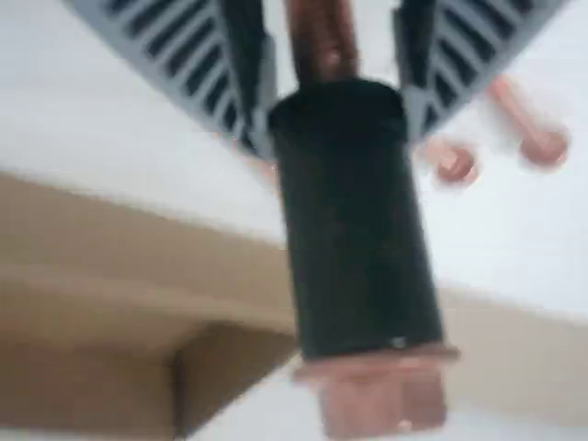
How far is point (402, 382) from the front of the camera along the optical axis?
79 millimetres

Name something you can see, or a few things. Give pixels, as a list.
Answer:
- box (110, 367)
- sleeved bolt (354, 211)
